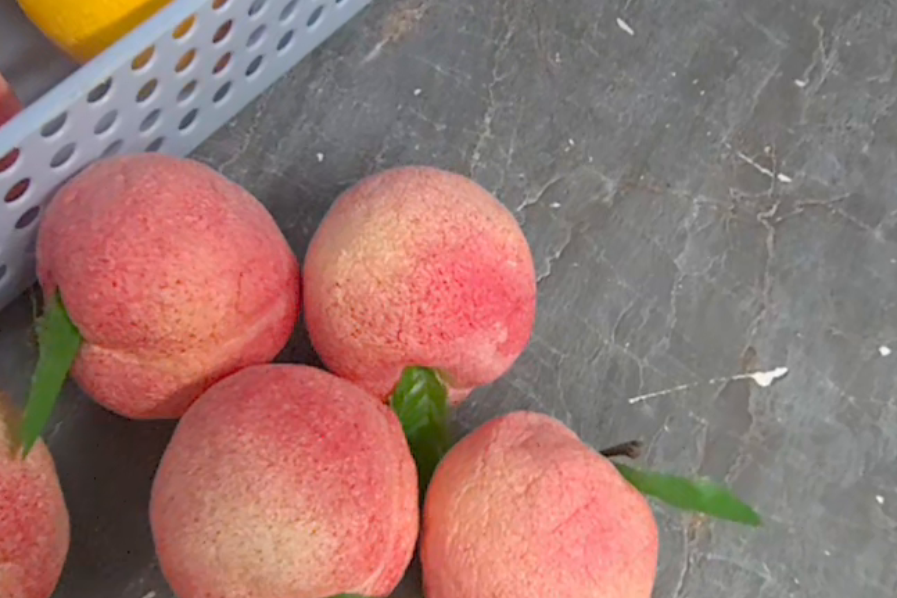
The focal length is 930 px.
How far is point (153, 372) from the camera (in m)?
0.250
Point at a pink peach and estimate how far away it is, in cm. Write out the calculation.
Location: (164, 254)
Endpoints: (77, 325), (267, 213)
Size in the image = √((267 - 77)² + (325 - 213)²) = 221 px
Actual size ≈ 5.6 cm
Depth = focal length · actual size / size in the image = 930 · 5.6 / 221 = 23.6 cm
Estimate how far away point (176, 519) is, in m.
0.226
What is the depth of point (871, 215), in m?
0.396
